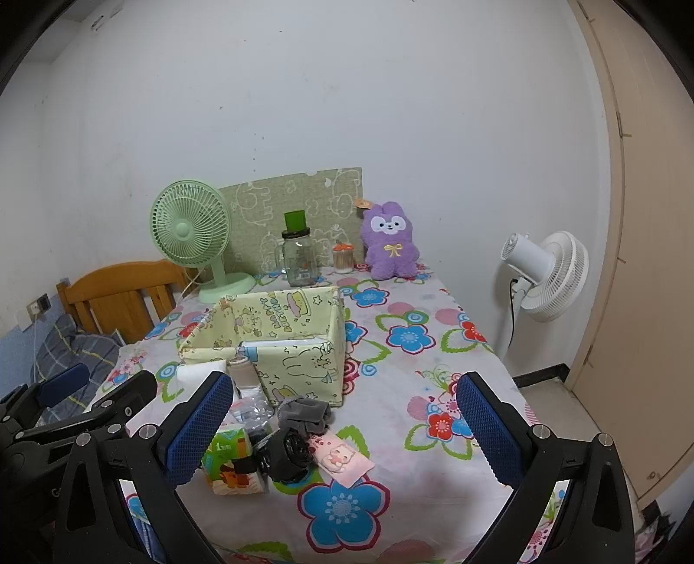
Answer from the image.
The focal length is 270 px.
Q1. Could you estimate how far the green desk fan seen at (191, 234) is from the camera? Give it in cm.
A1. I'd estimate 52.1 centimetres.

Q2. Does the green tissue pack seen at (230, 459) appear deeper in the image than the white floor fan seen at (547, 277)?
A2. Nope

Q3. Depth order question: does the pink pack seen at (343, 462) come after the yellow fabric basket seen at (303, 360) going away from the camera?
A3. Nope

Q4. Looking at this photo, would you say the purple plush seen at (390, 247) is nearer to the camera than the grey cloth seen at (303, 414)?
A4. Nope

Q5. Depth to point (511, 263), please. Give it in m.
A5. 0.649 metres from the camera.

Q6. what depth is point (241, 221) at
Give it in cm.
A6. About 73.8 centimetres from the camera.

